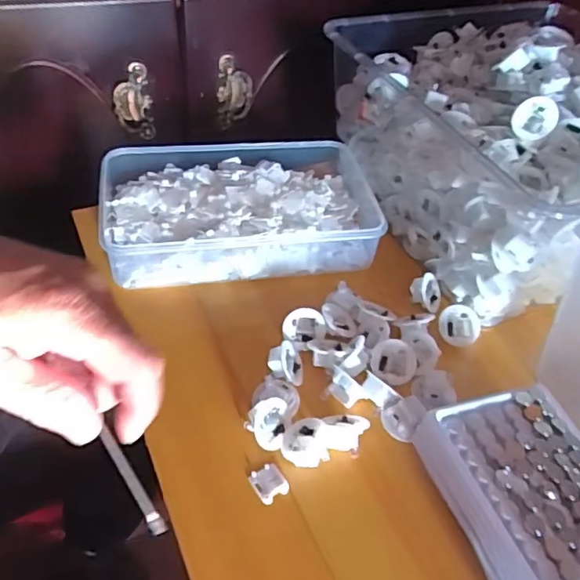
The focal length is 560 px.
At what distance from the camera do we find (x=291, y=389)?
1.312ft

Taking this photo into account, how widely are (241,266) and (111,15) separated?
296mm

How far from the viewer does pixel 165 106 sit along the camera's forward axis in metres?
0.648

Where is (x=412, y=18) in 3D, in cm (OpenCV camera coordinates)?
(12.0, -26.6, 54.8)

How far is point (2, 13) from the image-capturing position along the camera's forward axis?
51.5 centimetres

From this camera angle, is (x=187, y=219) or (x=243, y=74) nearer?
(x=187, y=219)

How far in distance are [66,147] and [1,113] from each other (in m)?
0.074

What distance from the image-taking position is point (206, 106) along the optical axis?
0.658 metres

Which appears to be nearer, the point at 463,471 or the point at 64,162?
the point at 463,471

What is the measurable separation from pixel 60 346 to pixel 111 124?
1.441 ft

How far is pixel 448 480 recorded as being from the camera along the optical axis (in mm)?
346

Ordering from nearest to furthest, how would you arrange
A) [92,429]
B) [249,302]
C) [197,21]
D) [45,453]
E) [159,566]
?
1. [92,429]
2. [45,453]
3. [249,302]
4. [197,21]
5. [159,566]

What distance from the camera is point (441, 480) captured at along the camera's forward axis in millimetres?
350

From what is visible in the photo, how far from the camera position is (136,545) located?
0.767 meters

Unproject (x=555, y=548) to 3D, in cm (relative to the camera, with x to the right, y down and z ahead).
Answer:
(14.5, 14.1, 30.6)

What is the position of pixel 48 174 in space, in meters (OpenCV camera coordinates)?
(-0.287, -0.138, 0.667)

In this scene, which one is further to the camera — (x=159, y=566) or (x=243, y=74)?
(x=159, y=566)

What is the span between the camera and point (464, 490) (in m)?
0.338

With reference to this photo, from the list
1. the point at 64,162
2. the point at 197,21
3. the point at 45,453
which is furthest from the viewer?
the point at 64,162

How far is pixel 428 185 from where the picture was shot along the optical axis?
44.9 cm

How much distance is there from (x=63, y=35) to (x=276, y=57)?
0.228m

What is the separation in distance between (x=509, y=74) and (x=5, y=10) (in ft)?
1.494

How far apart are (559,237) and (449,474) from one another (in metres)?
0.177
